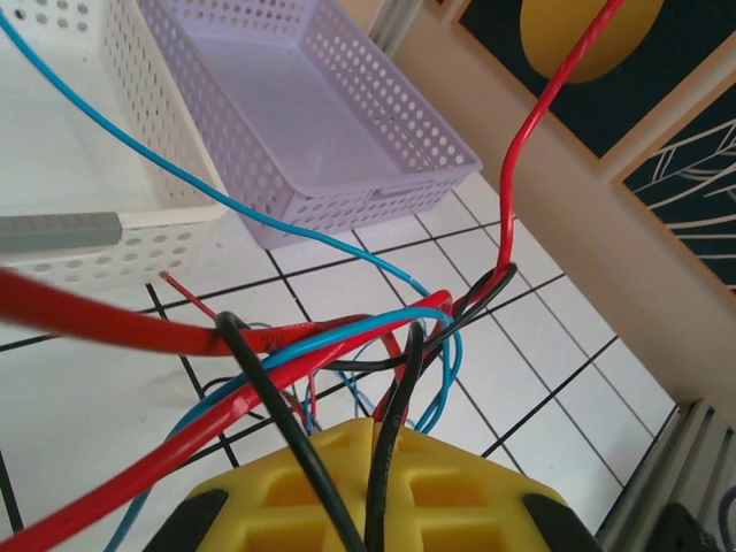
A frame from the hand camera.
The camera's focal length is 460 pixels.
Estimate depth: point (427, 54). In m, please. approx. 0.749 meters
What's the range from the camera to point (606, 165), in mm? approx. 599 millimeters
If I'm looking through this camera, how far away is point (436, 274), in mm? approx. 467 millimeters
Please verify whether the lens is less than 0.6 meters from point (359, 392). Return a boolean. true
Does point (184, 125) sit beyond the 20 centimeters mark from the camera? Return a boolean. true
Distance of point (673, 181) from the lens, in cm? approx. 55.1 centimeters
